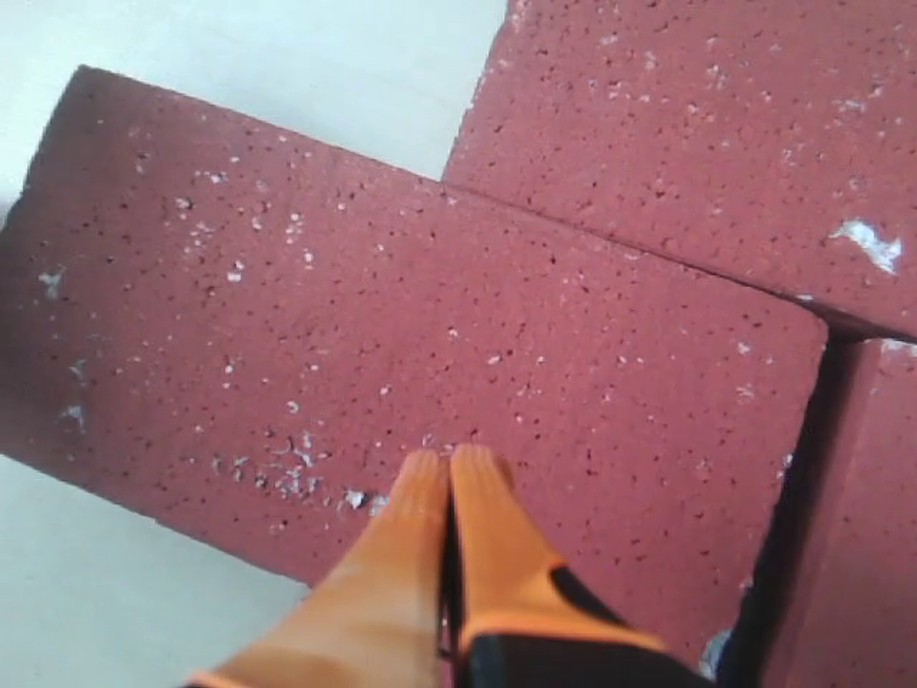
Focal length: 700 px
- in-plane offset from the gripper's centerline to the brick at (272, 300) (cm; use signs: + is right and up): -5.3, 0.3
